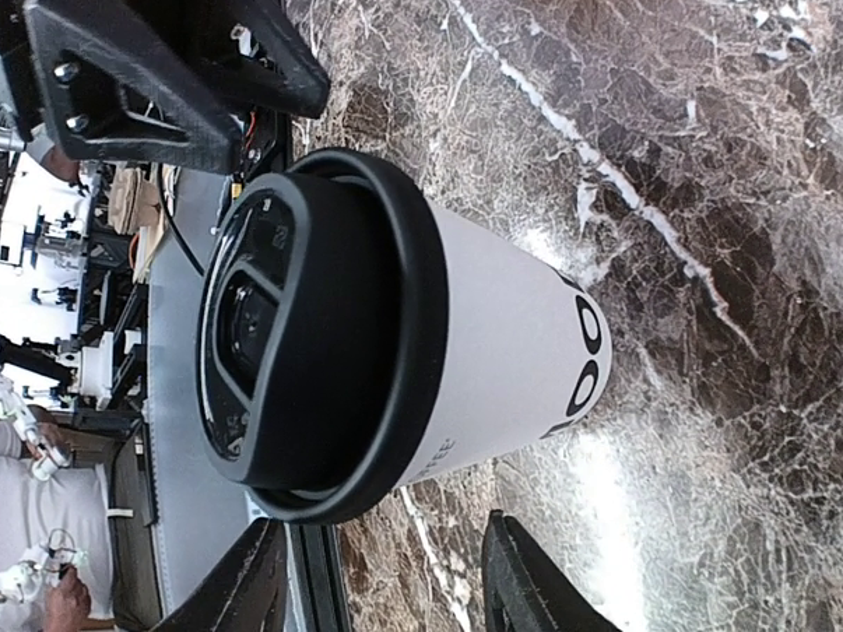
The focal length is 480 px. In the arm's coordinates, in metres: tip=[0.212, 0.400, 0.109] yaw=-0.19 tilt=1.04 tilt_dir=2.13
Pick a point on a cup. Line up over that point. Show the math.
Cup: pixel (494, 351)
Spot straight below the gripper: (589, 479)
Error right in the image ≈ 0.020 m (measured in the arm's xy plane; from this camera angle, the point appears left of the landing spot)
Error up in the image ≈ 0.040 m
Image right, in the arm's axes = (cos(yaw), sin(yaw)) = (cos(-0.19), sin(-0.19)) = (0.982, -0.189)
Image up, in the arm's axes = (-sin(yaw), cos(yaw)) = (0.189, 0.982)
Move = error right × image right + error up × image up = 0.020 × (0.982, -0.189) + 0.040 × (0.189, 0.982) = (0.027, 0.036) m
Goal = tip + move = (0.212, 0.400) + (0.027, 0.036) = (0.239, 0.436) m
Length of the move = √(0.027² + 0.036²) = 0.045 m
Already lined up (within 0.02 m)? 0.045 ≥ 0.02, so no
